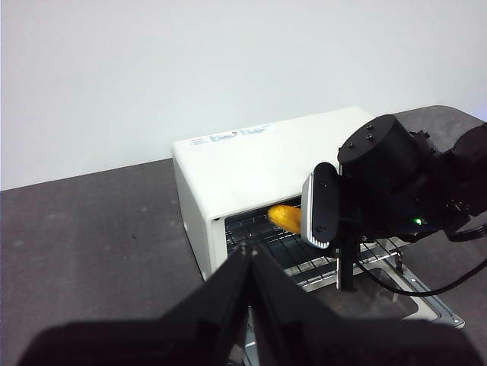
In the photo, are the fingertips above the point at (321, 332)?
yes

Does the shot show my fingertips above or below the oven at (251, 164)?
below

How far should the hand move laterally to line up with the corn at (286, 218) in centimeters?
right by 3.7

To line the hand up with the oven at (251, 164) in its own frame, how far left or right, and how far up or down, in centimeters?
right by 0.2, down by 7.5

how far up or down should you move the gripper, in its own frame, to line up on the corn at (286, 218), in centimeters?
down by 8.8

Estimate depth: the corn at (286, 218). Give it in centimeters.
35.6

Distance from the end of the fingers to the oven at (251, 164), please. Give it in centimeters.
37.2

